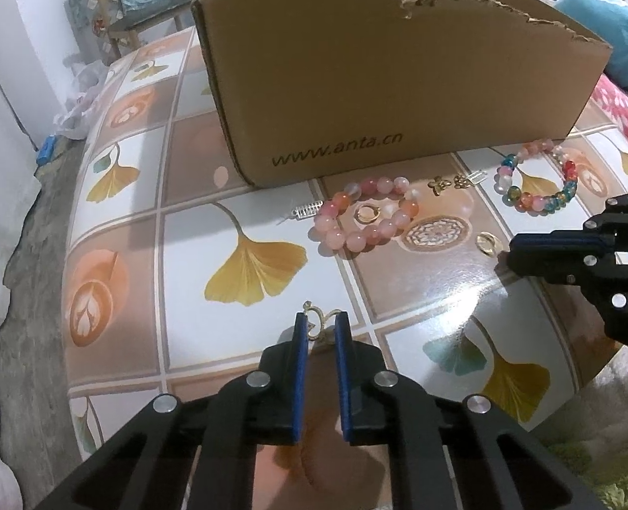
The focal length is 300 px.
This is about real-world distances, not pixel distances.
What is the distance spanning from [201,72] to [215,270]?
24.6cm

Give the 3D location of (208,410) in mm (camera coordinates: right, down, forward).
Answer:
(-30, 44, 73)

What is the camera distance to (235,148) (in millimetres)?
143

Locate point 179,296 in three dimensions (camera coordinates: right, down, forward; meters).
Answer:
(-0.069, 0.022, 0.143)

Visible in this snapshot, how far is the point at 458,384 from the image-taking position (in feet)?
0.382

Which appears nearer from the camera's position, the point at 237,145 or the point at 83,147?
the point at 237,145

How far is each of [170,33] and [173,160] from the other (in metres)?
1.738

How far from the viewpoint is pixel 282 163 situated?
6.29 inches

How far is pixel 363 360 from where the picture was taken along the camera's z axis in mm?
93

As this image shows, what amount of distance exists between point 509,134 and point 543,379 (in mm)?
178

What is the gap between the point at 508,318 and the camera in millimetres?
129

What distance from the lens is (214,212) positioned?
0.555 ft

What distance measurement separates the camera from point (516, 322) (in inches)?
5.04

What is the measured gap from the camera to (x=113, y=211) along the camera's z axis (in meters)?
0.173

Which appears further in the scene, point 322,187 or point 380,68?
point 322,187

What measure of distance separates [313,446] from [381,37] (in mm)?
176

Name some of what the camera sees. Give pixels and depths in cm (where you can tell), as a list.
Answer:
- table (242,368)
- brown cardboard box (394,84): 12.8 cm
- pink bead bracelet (365,219)
- gold butterfly charm (316,318): 13.6 cm

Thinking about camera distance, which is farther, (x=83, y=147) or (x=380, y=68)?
(x=83, y=147)
